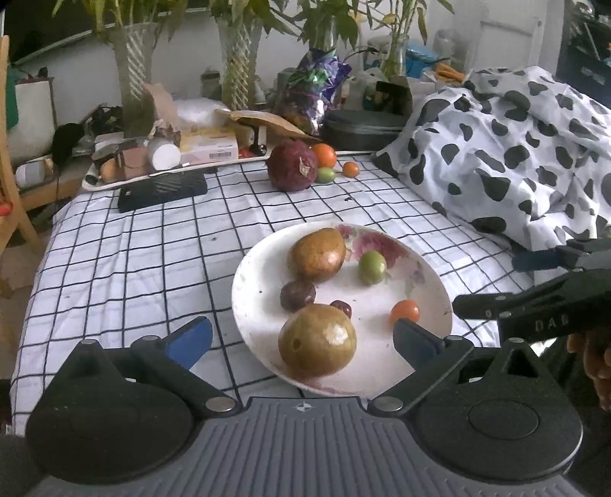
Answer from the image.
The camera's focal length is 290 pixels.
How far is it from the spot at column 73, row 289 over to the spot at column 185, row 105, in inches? 17.8 inches.
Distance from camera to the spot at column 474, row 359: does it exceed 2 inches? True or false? True.
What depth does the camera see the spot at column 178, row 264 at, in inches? 11.6 inches.
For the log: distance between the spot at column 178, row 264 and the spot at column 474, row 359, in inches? 11.5 inches.
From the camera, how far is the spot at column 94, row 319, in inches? 8.7 inches.
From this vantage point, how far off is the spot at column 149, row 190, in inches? 15.3 inches.
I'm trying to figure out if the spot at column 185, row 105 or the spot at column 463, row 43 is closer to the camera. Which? The spot at column 185, row 105.
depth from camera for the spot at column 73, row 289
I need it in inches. 9.5 inches.
